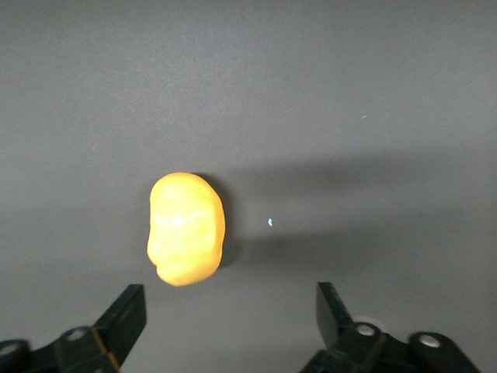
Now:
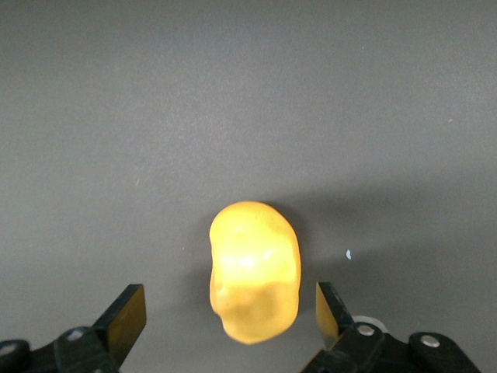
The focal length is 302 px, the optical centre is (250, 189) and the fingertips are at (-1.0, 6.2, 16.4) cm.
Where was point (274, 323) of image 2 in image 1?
[199, 271]
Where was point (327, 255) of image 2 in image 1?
[250, 221]
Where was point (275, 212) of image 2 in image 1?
[204, 183]
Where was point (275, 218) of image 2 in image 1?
[202, 188]
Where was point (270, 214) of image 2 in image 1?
[199, 184]
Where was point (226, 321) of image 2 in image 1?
[159, 267]
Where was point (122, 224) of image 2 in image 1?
[80, 182]
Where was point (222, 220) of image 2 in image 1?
[159, 187]
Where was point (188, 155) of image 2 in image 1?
[139, 126]
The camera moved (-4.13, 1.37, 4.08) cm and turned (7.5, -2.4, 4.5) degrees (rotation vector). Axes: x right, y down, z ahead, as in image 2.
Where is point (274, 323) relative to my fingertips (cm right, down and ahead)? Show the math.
In image 1: (199, 271)
Lens distortion: small
With the camera's turn undone = (199, 271) rotated by (-7.5, 2.4, -4.5) degrees = (218, 318)
Parallax in x = 218 - 274 = -56 px
Pixels from centre = 218 - 250 = -32 px
Depth = (focal length * move right - pixels from centre * move ahead) / parallax = (302 * (-4.13) - (-32) * 4.08) / (-56) = (-1247.26 - (-130.56)) / (-56) = -1116.7 / (-56) = 19.9 cm
Right of the camera = (x - centre x) * depth / focal length = (274 - 250) * 19.9 / 302 = 1.6 cm
Down from the camera = (y - centre y) * depth / focal length = (323 - 189) * 19.9 / 302 = 8.8 cm
From the fingertips = (right, down, depth) - fingertips = (1.6, 8.8, 19.9) - (-1.0, 6.2, 16.4) = (2.6, 2.6, 3.5) cm
Between the fingers? no
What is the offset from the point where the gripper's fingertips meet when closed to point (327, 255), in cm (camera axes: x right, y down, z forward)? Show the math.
In image 1: (250, 221)
Lens distortion: small
With the camera's turn undone = (250, 221) rotated by (-7.5, 2.4, -4.5) degrees = (267, 261)
Parallax in x = 267 - 327 = -60 px
Pixels from centre = 267 - 250 = 17 px
Depth = (focal length * move right - pixels from centre * move ahead) / parallax = (302 * (-4.13) - 17 * 4.08) / (-60) = (-1247.26 - 69.36) / (-60) = -1316.62 / (-60) = 21.9 cm
Right of the camera = (x - centre x) * depth / focal length = (327 - 250) * 21.9 / 302 = 5.6 cm
Down from the camera = (y - centre y) * depth / focal length = (255 - 189) * 21.9 / 302 = 4.8 cm
From the fingertips = (right, down, depth) - fingertips = (5.6, 4.8, 21.9) - (-1.0, 6.2, 16.4) = (6.6, -1.4, 5.5) cm
Between the fingers? no
